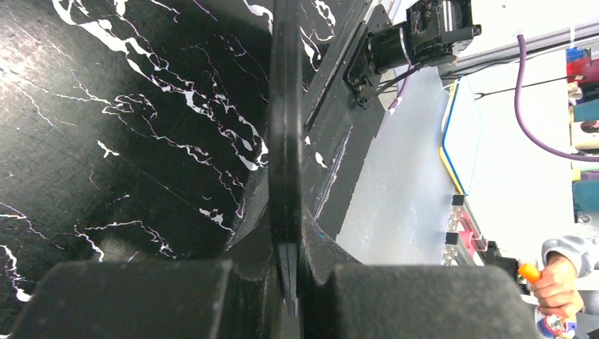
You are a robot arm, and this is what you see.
Pixel (246, 59) has a depth from the camera of 316 mm.
Pixel (176, 196) and pixel (252, 15) differ in depth, and the closer of them is pixel (176, 196).
The distance from the camera to pixel (287, 61) is 67 mm.
Comparing how far pixel (402, 39) and pixel (252, 189) are from the camera, the farther is pixel (402, 39).
Measured from the camera, pixel (120, 82) is 227 mm away.
The distance from pixel (252, 189) to pixel (402, 39) is 315 mm.
